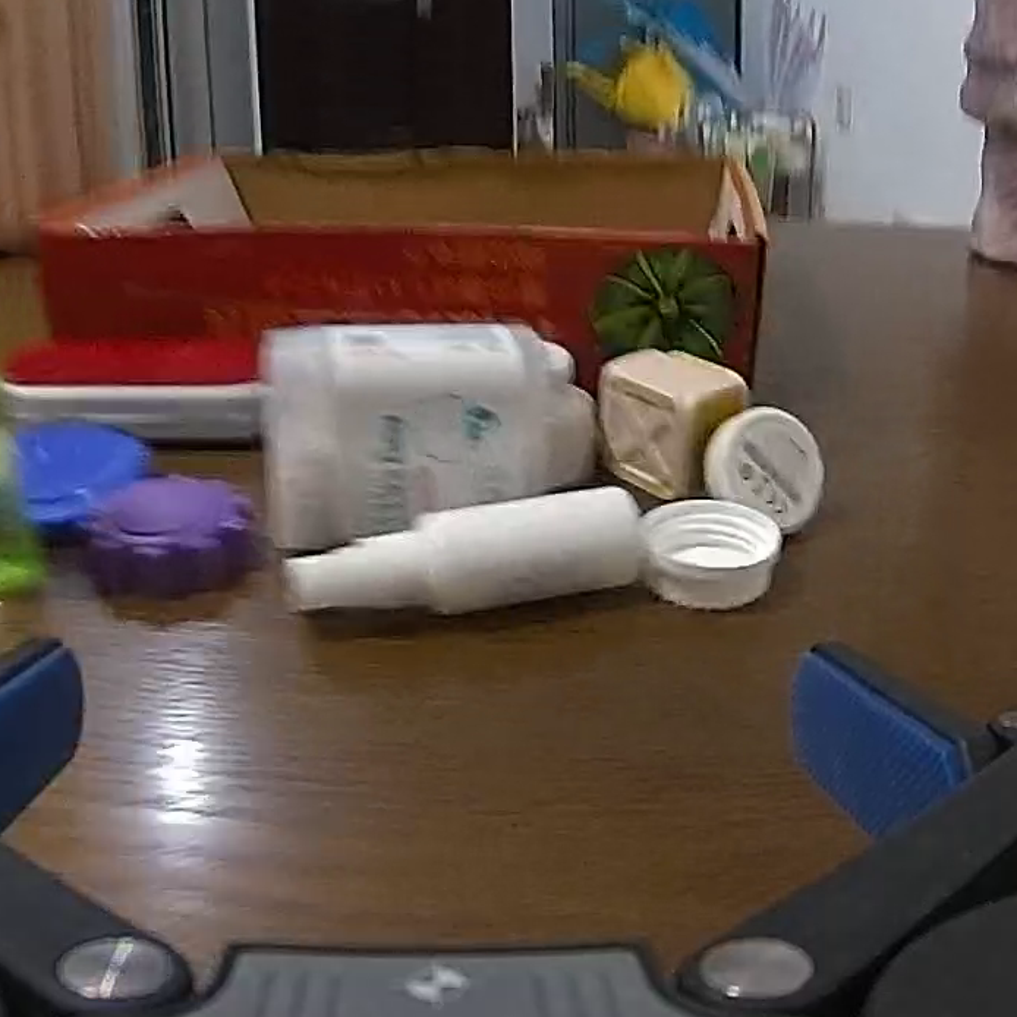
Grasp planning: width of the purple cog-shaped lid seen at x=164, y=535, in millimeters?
Approximately 52 mm.
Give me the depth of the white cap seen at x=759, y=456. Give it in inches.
Approximately 13.1 in.
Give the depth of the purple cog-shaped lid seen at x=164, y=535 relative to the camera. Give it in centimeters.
Approximately 31.5 cm.
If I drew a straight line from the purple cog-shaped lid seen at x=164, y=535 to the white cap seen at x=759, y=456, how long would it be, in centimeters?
Approximately 18.5 cm.
